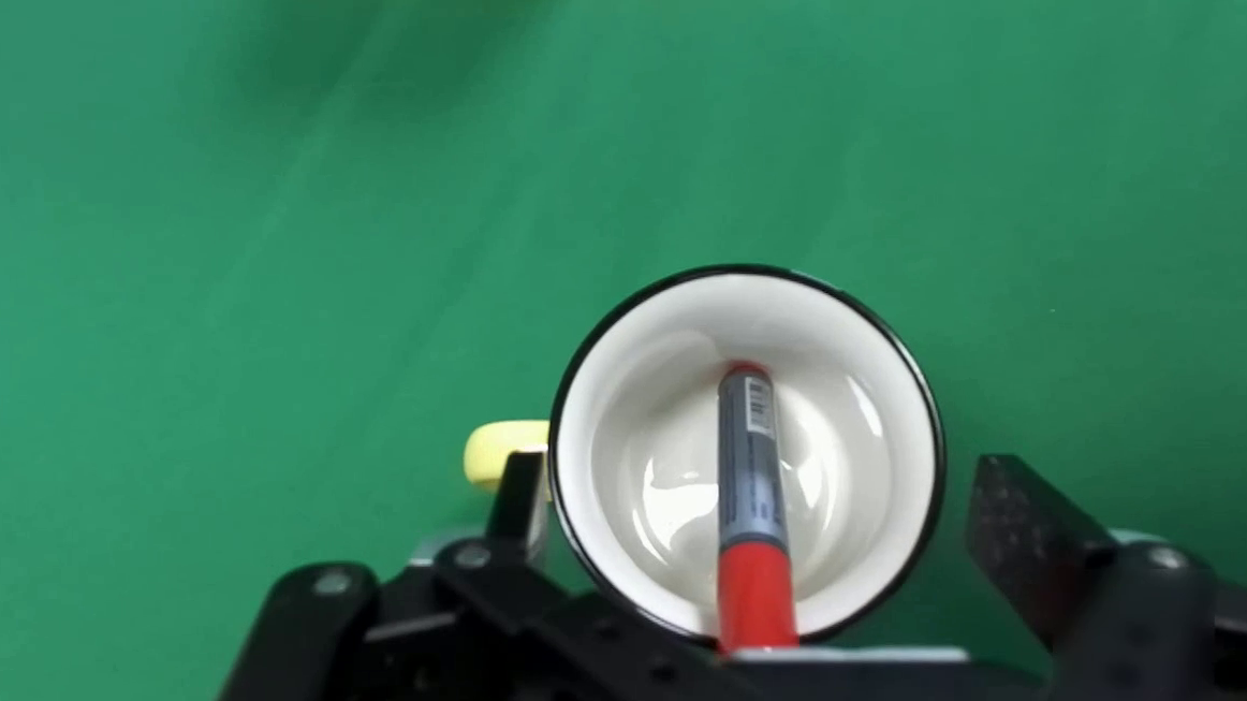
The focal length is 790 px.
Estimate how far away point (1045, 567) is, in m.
0.133
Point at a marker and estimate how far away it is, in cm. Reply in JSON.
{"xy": [756, 604], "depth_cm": 17.0}
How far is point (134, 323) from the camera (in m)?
0.320
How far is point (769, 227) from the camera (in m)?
0.293
